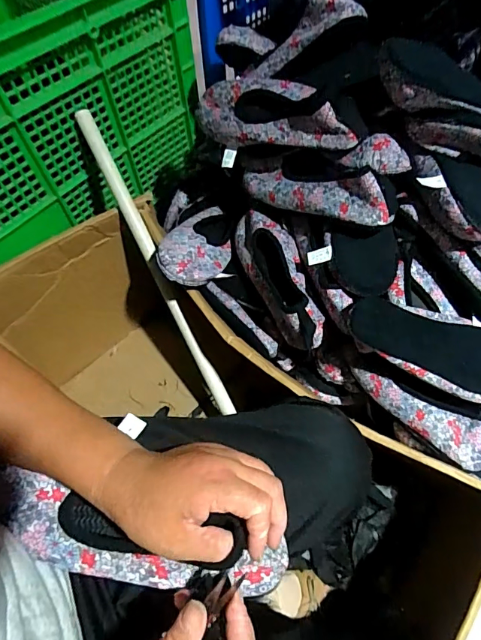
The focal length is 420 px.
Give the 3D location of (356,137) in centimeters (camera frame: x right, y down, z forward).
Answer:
(15.1, -22.9, 52.6)

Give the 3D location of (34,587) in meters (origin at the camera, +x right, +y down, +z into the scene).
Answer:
(-0.148, 0.198, 0.327)

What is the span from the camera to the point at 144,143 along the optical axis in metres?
0.835

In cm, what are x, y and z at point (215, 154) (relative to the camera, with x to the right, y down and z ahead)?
(-3.8, -29.7, 79.1)

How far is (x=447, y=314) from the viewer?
0.554m

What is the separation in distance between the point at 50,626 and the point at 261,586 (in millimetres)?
152

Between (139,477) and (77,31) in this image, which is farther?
(77,31)

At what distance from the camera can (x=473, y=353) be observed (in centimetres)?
50.1

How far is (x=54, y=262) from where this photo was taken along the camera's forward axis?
72.4cm

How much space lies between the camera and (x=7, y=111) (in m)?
0.621

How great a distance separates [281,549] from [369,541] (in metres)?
0.397

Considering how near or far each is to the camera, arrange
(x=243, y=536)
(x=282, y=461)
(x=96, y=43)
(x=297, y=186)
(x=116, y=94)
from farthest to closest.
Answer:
(x=116, y=94)
(x=96, y=43)
(x=297, y=186)
(x=282, y=461)
(x=243, y=536)

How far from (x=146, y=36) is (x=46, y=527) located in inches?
29.83

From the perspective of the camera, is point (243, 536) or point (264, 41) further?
point (264, 41)

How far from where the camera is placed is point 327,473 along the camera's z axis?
373mm

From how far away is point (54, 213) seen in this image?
761 millimetres

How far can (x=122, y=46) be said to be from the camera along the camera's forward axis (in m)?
0.692

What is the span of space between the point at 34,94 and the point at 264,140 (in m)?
0.329

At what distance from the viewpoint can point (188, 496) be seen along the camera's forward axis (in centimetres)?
29.3

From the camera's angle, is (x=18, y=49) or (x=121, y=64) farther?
(x=121, y=64)

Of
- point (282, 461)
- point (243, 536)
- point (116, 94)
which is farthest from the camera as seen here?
point (116, 94)

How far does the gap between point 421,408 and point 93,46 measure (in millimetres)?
694

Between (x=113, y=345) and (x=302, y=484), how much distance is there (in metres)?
0.626
